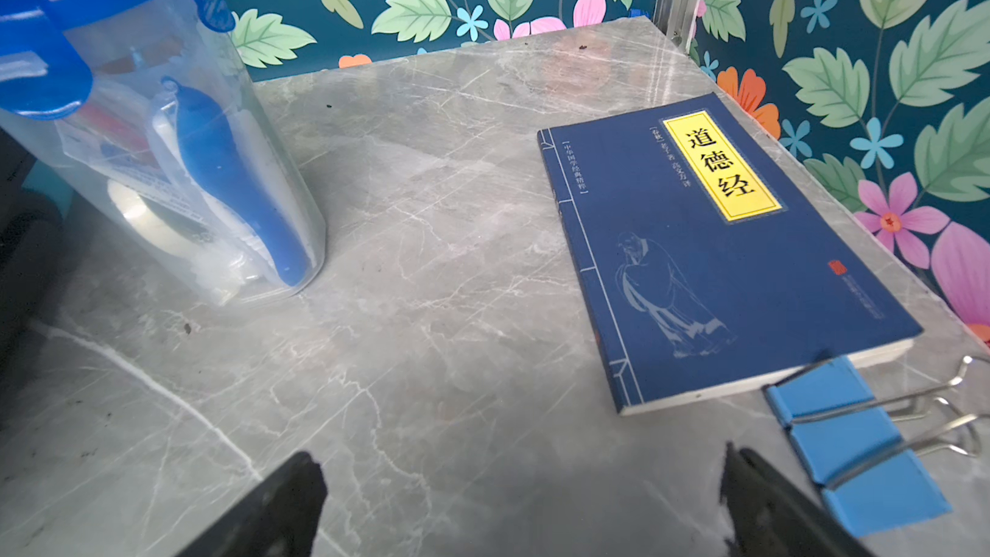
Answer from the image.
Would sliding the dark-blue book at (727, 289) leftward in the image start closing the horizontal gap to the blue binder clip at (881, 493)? No
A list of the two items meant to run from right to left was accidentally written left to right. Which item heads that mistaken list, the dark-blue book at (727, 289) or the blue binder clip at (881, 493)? The dark-blue book
